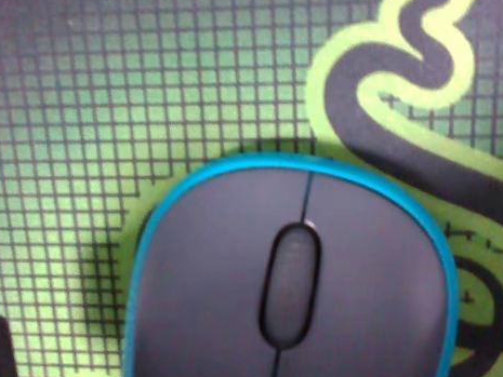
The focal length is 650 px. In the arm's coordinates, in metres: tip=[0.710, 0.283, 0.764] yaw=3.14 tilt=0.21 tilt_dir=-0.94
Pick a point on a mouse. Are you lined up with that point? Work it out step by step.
Mouse: pixel (293, 305)
Spot straight below the gripper: (270, 354)
Gap right in the image: about 0.005 m
Gap up in the image: about 0.015 m
Image right, in the arm's axes = (cos(yaw), sin(yaw)) = (cos(3.14), sin(3.14)) = (-1.000, 0.002)
Image up, in the arm's axes = (-sin(yaw), cos(yaw)) = (-0.002, -1.000)
Move = gap right * image right + gap up * image up = 0.005 * (-1.000, 0.002) + 0.015 * (-0.002, -1.000) = (-0.005, -0.015) m
Target = tip + move = (0.710, 0.283) + (-0.005, -0.015) = (0.705, 0.268) m
Distance to move = sqrt((-0.005)^2 + (-0.015)^2) = 0.016 m
Lined up (within 0.02 m)? 0.016 < 0.02, so yes
